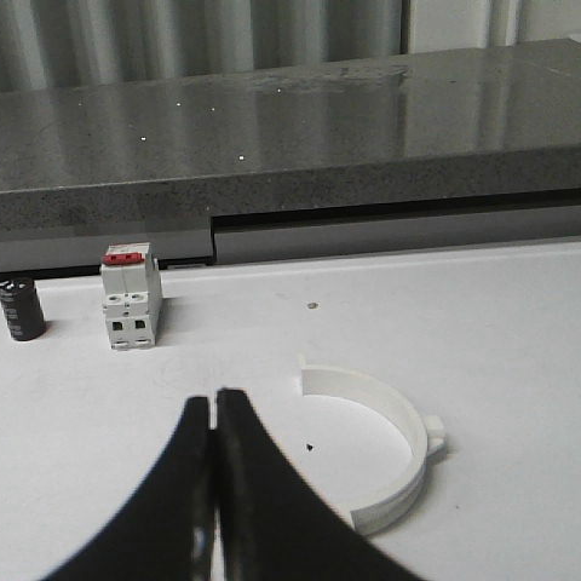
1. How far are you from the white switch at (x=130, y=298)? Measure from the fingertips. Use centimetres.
35.1
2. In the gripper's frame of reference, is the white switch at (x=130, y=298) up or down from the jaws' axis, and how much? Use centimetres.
10.7 down
